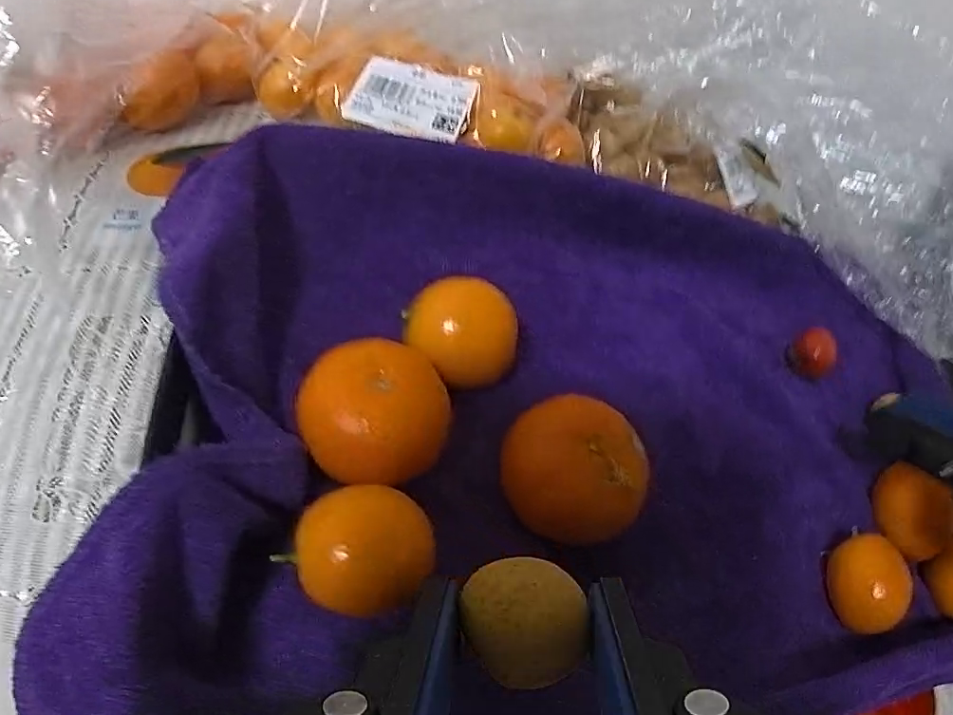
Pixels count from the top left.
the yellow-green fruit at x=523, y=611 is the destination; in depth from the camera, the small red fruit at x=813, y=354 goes closer
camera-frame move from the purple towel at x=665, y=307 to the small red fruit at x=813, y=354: 69 mm right, 18 mm down and 4 mm back
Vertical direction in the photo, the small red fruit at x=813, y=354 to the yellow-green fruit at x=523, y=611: down.
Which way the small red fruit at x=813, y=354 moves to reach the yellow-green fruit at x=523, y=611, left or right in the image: left.
